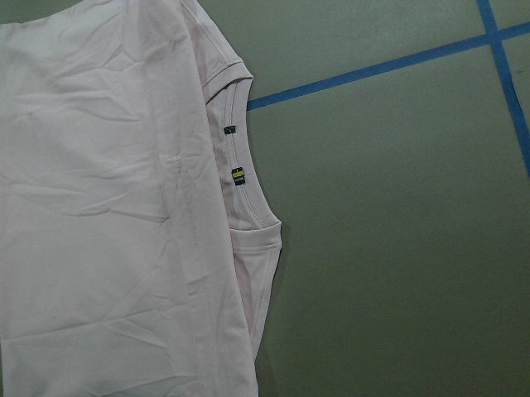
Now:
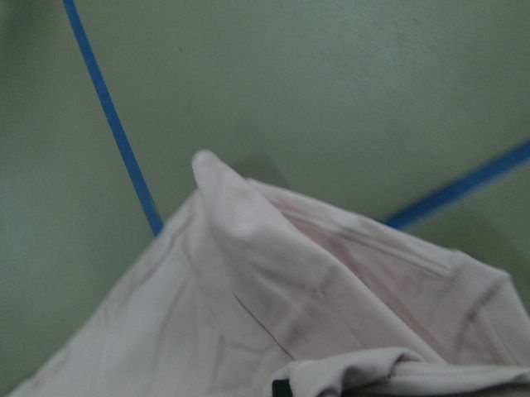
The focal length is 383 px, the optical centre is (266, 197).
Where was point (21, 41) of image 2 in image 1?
out of view
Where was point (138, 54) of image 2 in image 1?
out of view
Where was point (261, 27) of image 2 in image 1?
out of view
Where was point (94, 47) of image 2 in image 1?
out of view
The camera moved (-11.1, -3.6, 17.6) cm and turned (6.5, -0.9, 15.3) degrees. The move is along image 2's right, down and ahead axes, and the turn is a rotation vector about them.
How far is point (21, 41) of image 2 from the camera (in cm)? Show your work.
Match in image 1: out of view, so can't triangulate
Estimated depth ≈ 35.3 cm
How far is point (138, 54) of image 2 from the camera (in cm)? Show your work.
Match in image 1: out of view, so can't triangulate
Estimated depth ≈ 30.7 cm
